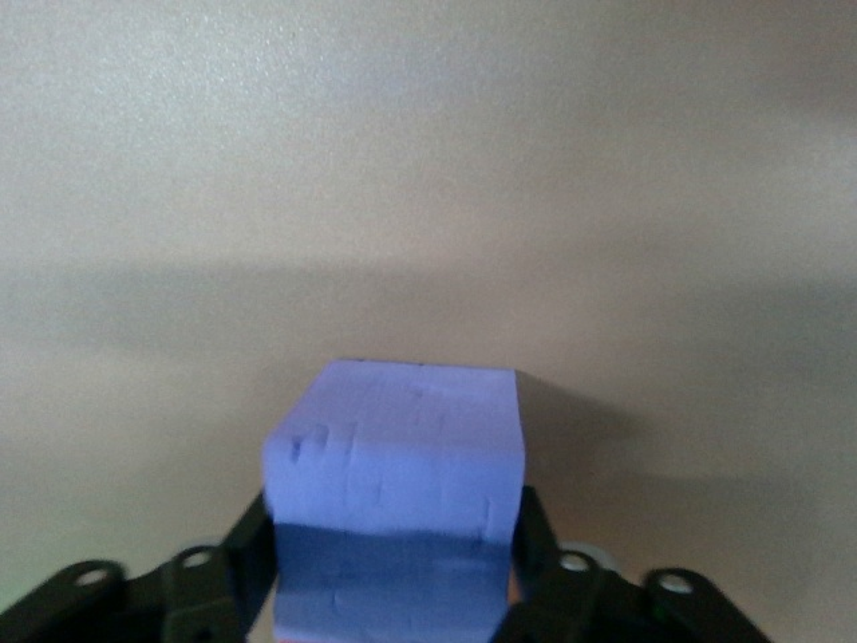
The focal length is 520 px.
Q: Should the arm shift up or down, in the image from its camera, to be aimed at the purple block at x=394, y=462?
A) up
B) down
A: A
